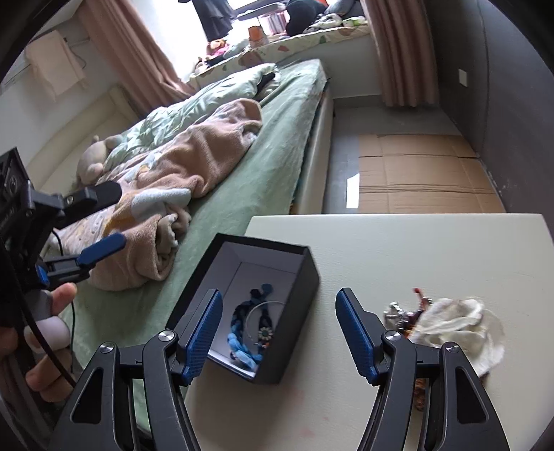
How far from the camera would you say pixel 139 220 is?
0.310 meters

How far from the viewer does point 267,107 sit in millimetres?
652

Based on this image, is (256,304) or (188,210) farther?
(188,210)

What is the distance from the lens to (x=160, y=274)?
293 mm

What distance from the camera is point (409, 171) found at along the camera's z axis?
85.0 cm

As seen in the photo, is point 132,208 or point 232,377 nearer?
point 232,377

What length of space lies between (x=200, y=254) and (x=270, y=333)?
0.548ft

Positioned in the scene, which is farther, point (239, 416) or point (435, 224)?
point (435, 224)

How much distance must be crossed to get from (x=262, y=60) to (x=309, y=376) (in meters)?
1.763

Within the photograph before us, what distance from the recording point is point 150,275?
283 mm

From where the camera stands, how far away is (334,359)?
0.160 meters

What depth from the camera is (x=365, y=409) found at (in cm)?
12.0

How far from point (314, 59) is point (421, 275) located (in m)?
1.462

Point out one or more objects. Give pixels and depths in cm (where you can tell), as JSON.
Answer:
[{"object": "hoop", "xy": [264, 319]}, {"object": "cream rectangular table", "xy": [416, 248], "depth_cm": 19.6}, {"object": "crumpled white cloth", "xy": [456, 326], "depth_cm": 10.6}]

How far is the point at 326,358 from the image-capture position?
16.4 centimetres

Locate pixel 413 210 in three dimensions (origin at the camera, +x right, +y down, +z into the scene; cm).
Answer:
(52.2, -6.3, 72.1)

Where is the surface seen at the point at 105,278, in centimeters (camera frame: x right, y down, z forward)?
(-30.8, 9.0, 29.7)

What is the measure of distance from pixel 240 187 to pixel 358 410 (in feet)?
1.186
